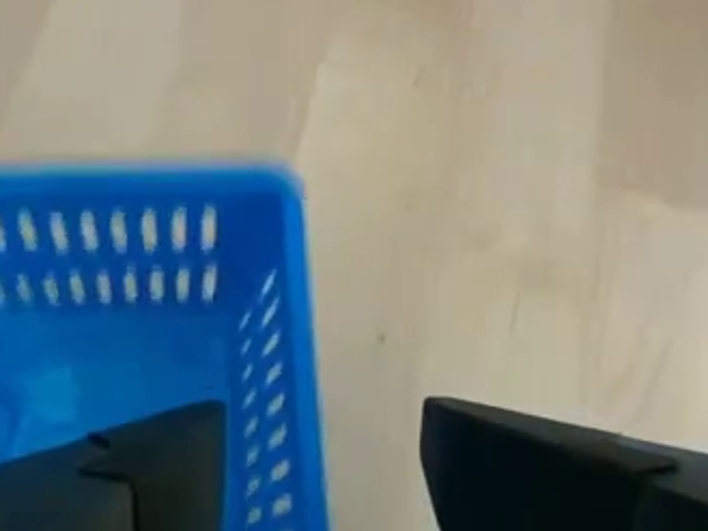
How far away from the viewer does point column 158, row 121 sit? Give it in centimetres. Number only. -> 21
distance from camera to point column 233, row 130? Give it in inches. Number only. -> 9
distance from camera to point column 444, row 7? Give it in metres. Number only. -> 0.25
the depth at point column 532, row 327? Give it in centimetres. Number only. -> 21
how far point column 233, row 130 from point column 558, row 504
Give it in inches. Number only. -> 7
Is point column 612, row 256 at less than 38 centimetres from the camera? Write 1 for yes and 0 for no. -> 1
